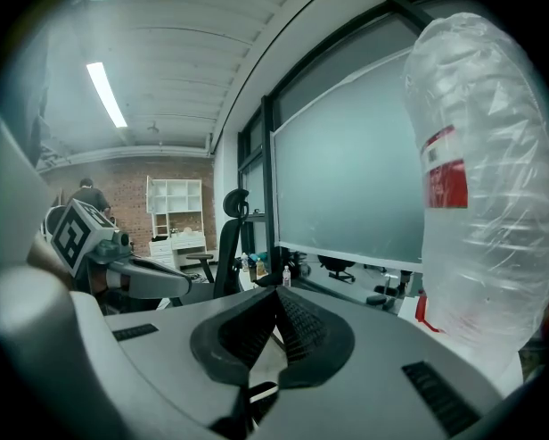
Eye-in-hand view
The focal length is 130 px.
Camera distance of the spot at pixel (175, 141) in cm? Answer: In camera coordinates, the spot at pixel (175, 141) has a depth of 232.6 centimetres.
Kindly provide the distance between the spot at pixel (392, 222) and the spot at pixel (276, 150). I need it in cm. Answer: The segment joining the spot at pixel (392, 222) and the spot at pixel (276, 150) has a length of 126.7 centimetres.
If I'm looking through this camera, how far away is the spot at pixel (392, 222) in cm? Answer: The spot at pixel (392, 222) sits 55.7 centimetres from the camera.
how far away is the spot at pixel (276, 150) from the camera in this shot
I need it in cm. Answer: Relative to the camera, the spot at pixel (276, 150) sits at a depth of 136.9 centimetres.
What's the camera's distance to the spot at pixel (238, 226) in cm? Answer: The photo places the spot at pixel (238, 226) at a depth of 78.1 centimetres.
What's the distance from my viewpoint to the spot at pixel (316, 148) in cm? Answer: The estimated depth of the spot at pixel (316, 148) from the camera is 92.4 centimetres.
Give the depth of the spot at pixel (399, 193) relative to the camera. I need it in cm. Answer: Looking through the camera, the spot at pixel (399, 193) is about 51.2 centimetres away.
